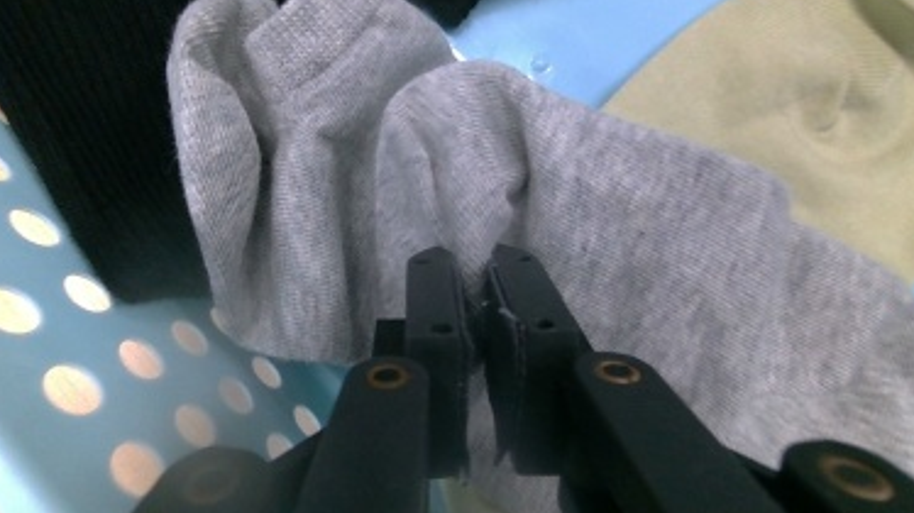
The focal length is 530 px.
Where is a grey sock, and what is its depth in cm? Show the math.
Position in the image: (639, 223)
Endpoints: (176, 132), (909, 294)
Span in the image = sqrt((909 - 176)^2 + (294 - 132)^2) = 751 px
True span ≈ 14.2 cm
Distance = focal length * true span / span in the image = 530 * 14.2 / 751 = 10.0 cm
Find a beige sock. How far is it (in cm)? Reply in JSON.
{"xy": [834, 101], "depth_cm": 12.3}
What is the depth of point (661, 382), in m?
0.067
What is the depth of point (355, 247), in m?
0.095
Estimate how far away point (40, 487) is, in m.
0.065
